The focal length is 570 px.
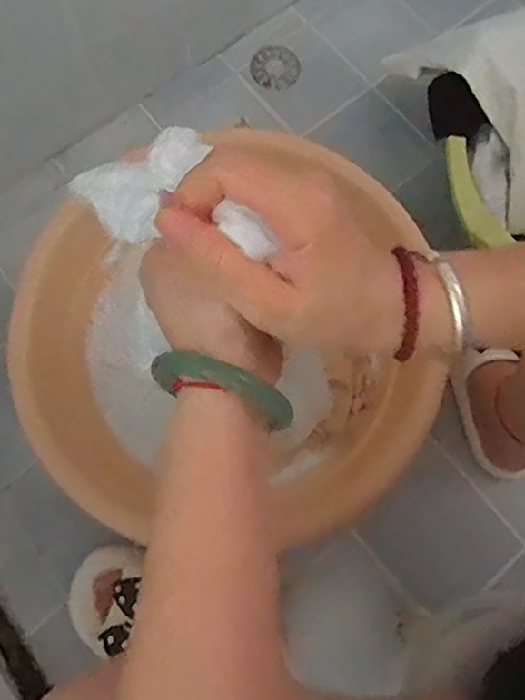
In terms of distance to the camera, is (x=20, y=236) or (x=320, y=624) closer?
(x=320, y=624)

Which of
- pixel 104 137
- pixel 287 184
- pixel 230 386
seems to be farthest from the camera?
pixel 104 137

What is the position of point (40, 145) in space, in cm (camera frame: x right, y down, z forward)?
(-31.8, -29.3, 79.4)

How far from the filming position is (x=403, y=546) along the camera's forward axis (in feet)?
2.371

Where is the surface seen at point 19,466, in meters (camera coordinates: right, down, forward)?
(-0.296, 0.139, 0.721)

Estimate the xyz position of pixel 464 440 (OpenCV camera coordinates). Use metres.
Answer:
(0.255, 0.111, 0.739)

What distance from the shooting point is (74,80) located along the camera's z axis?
2.526 ft

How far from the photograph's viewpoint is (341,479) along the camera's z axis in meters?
0.545

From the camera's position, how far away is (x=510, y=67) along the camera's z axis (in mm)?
620

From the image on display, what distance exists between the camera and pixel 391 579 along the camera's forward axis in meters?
0.708

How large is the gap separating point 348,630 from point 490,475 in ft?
0.816

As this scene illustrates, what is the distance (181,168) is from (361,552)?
1.838ft

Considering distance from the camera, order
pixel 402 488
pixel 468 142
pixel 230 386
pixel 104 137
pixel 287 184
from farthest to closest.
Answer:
pixel 104 137, pixel 402 488, pixel 468 142, pixel 230 386, pixel 287 184

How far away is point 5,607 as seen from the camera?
698 millimetres

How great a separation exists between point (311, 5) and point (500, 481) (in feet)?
2.526

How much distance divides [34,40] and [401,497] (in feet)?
2.508

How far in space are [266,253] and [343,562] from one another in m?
0.558

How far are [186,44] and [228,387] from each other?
79.0 centimetres

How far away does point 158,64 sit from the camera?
0.835 m

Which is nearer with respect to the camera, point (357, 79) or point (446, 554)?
point (446, 554)

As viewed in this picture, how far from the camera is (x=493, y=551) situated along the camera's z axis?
720 mm

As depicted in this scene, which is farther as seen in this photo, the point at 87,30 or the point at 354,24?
the point at 354,24

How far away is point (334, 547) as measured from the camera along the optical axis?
704 mm
